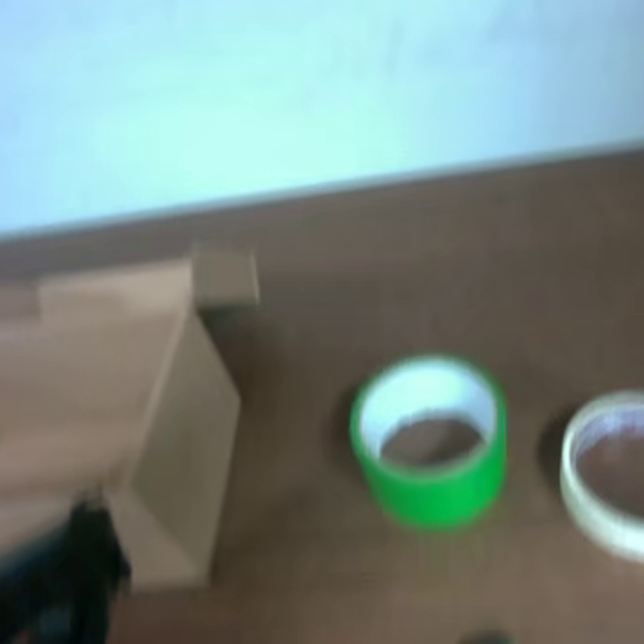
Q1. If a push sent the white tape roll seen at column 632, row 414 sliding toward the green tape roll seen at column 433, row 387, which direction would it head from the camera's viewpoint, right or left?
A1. left

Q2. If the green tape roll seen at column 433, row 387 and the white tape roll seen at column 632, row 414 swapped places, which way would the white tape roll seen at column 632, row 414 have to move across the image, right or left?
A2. left

